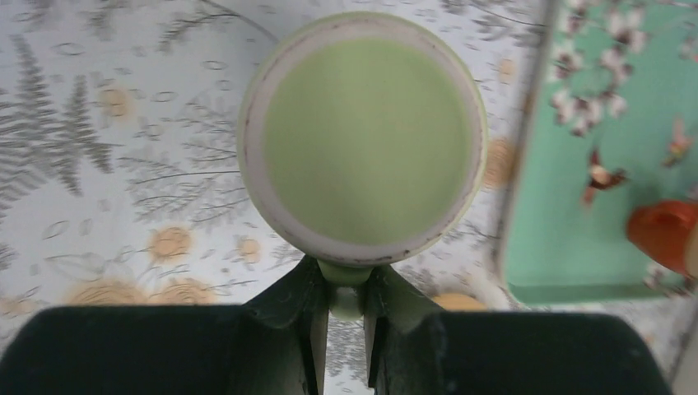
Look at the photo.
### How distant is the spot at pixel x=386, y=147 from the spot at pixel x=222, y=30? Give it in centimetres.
16.1

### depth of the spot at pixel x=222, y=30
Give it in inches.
7.5

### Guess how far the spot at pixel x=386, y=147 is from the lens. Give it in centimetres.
7.6

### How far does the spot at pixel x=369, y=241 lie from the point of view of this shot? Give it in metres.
0.080

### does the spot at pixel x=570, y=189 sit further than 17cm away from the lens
Yes

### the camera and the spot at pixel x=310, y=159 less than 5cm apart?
No

